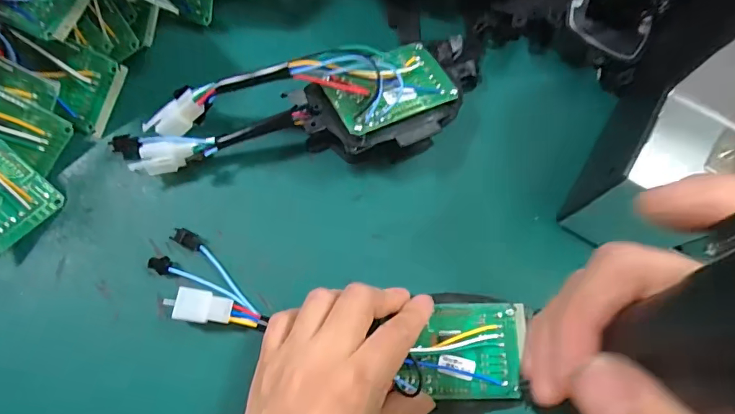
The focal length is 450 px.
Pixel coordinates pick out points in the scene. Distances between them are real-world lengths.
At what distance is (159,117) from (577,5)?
282 mm

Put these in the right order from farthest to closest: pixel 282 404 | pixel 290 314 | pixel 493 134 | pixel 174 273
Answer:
pixel 493 134
pixel 174 273
pixel 290 314
pixel 282 404

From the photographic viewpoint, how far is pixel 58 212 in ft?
0.89

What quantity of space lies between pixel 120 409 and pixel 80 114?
0.25m

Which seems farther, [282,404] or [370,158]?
[370,158]

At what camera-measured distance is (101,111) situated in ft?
0.93

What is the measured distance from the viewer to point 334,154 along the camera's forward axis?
0.28 metres

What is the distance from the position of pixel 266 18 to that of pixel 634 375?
1.001 feet

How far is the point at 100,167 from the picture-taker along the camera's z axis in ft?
0.92

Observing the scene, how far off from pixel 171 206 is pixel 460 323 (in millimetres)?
185

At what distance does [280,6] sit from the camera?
324 millimetres

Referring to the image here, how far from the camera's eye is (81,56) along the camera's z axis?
0.901ft

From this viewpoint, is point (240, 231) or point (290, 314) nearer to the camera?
point (290, 314)

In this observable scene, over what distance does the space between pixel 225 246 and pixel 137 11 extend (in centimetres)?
16.8

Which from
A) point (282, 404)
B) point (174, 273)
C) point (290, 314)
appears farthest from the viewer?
point (174, 273)

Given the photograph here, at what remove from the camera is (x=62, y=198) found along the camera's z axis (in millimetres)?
273

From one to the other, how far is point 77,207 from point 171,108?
0.08m

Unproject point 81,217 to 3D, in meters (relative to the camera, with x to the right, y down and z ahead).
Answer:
(-0.174, 0.006, 0.271)

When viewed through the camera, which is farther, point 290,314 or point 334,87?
point 334,87

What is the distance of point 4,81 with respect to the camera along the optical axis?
0.862 ft

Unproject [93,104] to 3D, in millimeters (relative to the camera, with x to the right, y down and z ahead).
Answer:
(-173, -65, 283)

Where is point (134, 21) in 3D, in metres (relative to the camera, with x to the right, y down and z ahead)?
(-0.153, -0.122, 0.294)

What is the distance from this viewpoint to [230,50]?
302 mm
